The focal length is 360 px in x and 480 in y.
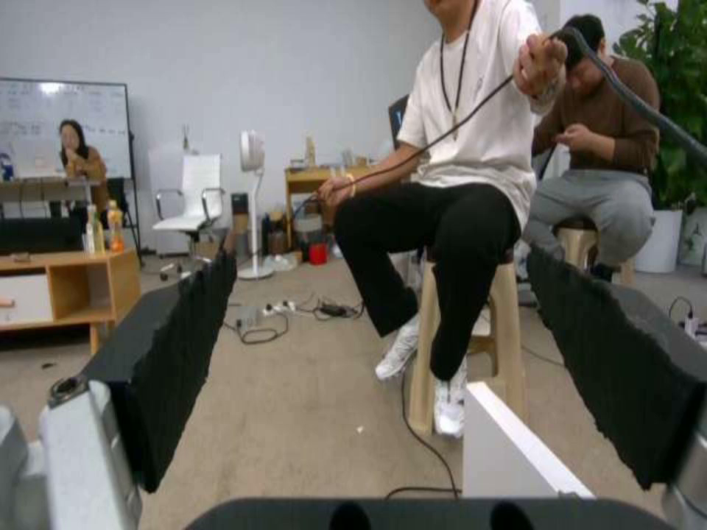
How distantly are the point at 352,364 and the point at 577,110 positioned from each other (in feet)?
5.244

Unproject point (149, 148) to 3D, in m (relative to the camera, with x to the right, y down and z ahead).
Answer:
(-2.747, -1.135, 4.711)

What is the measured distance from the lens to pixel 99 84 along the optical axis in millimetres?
4420

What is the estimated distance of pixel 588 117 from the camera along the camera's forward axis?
6.261ft

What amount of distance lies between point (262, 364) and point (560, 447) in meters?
1.250

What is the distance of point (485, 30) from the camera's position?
101.1 centimetres

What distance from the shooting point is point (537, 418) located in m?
1.247

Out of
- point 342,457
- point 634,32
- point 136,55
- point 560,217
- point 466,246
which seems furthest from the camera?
point 136,55

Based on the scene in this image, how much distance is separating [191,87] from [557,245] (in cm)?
460.4

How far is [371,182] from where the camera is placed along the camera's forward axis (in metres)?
1.355

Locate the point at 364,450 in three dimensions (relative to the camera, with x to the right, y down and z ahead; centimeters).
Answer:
(2.6, 44.6, 112.6)

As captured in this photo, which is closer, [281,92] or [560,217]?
[560,217]

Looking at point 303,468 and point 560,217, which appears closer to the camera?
point 303,468

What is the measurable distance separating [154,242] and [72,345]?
2981 millimetres

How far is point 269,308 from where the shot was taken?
2372 millimetres

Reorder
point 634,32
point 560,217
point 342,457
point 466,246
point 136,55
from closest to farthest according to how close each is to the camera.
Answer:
point 466,246, point 342,457, point 560,217, point 634,32, point 136,55

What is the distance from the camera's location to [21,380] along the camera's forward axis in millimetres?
1614

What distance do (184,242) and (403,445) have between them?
13.917 ft

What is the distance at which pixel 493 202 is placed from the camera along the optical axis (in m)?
0.962

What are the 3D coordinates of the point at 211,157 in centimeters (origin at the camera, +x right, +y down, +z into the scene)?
(-152.7, -83.0, 376.7)

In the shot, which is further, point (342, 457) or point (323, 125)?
point (323, 125)

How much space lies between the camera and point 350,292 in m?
2.767

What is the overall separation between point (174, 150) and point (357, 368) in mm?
4223
